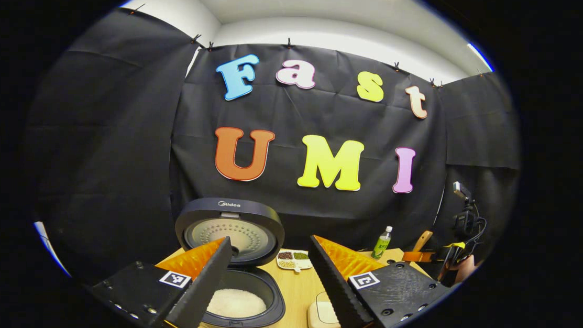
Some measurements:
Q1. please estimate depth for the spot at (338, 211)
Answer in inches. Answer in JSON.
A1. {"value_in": 33.1}

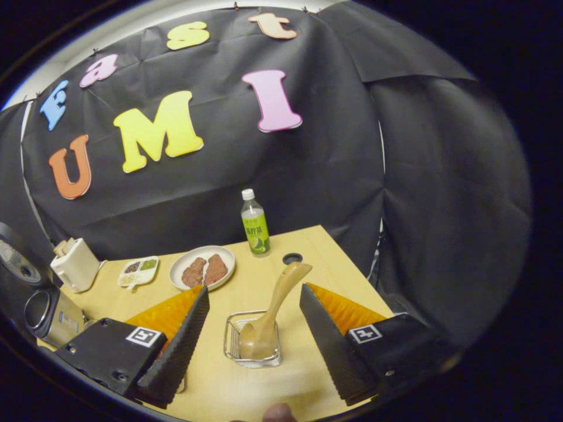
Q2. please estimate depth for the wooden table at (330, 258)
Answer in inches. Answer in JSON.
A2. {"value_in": 18.8}

